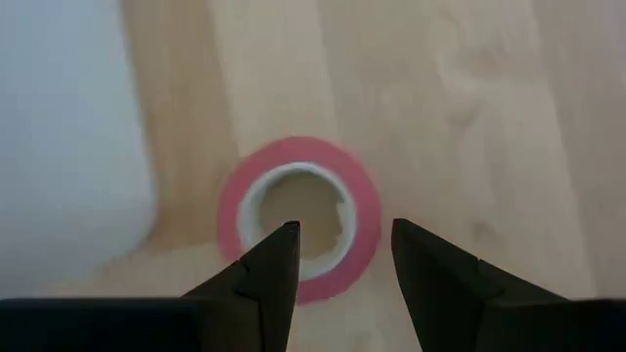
* **offset to the red tape roll located at [294, 150], gripper frame:** 0.018 m to the left, 0.024 m up, 0.019 m forward
